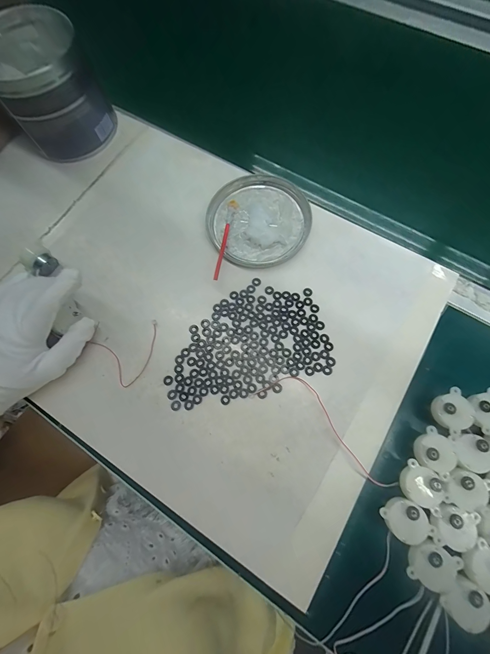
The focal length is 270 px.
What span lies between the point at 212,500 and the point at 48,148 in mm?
503

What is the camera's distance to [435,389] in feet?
0.93

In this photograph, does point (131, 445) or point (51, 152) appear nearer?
point (131, 445)

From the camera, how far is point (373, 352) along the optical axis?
0.30 meters

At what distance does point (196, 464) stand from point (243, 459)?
46 mm

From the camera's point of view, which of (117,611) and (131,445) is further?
(131,445)

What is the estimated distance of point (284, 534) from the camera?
9.96 inches

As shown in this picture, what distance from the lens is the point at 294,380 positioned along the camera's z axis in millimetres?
290

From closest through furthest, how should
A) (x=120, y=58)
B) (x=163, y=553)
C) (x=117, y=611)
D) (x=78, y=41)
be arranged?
(x=117, y=611) → (x=163, y=553) → (x=78, y=41) → (x=120, y=58)

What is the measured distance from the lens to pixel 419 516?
231 mm

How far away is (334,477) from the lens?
0.863ft

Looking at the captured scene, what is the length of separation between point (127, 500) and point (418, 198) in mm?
923

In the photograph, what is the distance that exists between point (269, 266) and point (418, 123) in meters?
0.62

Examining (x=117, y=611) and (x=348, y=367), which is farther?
(x=348, y=367)

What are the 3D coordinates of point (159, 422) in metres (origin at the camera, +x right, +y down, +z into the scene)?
(-0.089, 0.100, 0.280)

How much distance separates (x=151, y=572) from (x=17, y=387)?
0.692 feet

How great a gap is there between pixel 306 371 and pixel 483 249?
79.1cm

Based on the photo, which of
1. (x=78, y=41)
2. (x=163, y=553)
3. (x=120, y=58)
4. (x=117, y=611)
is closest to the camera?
(x=117, y=611)

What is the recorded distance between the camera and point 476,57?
539 mm

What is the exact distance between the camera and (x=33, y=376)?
266 millimetres

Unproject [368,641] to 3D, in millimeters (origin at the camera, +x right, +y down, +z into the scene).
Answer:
(103, 261, 224)

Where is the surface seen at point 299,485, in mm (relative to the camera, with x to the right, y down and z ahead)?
(53, 154, 262)

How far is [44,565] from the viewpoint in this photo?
19.6 cm
